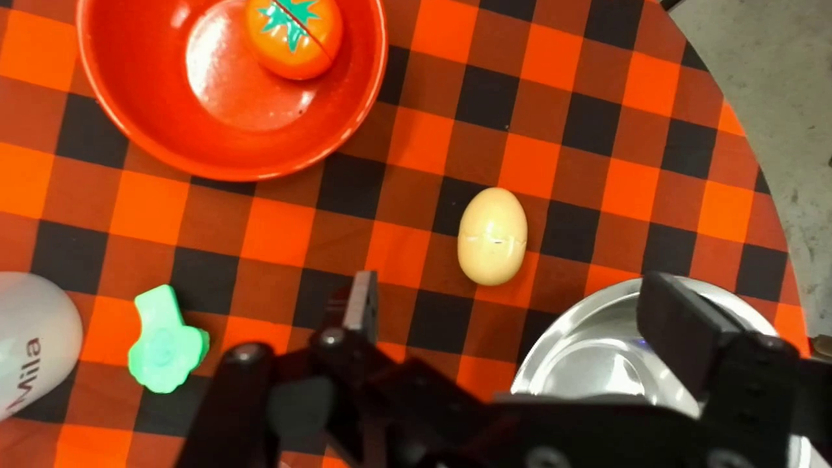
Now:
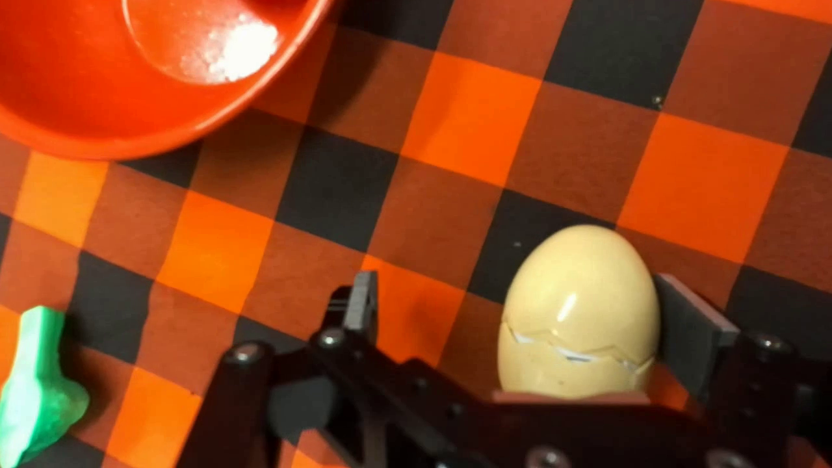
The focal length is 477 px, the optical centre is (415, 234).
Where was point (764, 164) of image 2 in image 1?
[552, 153]
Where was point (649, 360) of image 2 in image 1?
[525, 240]
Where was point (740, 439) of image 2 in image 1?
on the gripper
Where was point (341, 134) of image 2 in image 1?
[351, 154]
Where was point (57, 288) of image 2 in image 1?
[159, 276]
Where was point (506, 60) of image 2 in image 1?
[435, 109]
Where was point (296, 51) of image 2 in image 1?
[360, 116]
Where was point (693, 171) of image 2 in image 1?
[525, 158]
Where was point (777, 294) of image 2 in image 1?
[565, 210]
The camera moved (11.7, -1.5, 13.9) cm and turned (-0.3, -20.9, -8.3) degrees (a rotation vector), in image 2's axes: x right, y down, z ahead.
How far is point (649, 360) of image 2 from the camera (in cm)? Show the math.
In image 1: (525, 240)
Lens distortion: small
With the camera's turn undone = (525, 240) rotated by (0.3, 20.9, 8.3) degrees = (732, 271)
Shift in y = 271 − 360 = -89 px
Pixels from centre = 271 − 234 = 37 px
Depth = (focal length × move down − pixels from centre × move ahead) ÷ shift = (477 × (-1.5) − 37 × 13.9) ÷ (-89) = (-715.5 − 514.3) ÷ (-89) = -1229.8 ÷ (-89) = 13.8 cm
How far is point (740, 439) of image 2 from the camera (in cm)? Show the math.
In image 1: it moves with the camera, so can't triangulate
Depth by eye ≈ 7.8 cm
